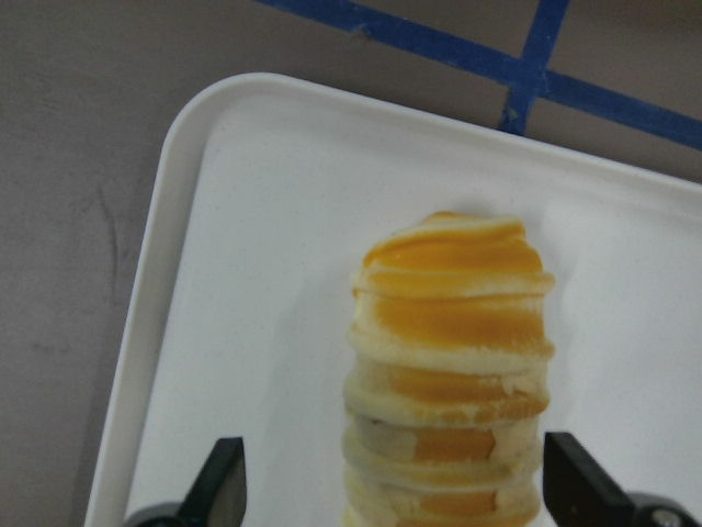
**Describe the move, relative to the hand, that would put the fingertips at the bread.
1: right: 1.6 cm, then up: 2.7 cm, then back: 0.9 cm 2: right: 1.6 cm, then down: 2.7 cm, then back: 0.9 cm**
1

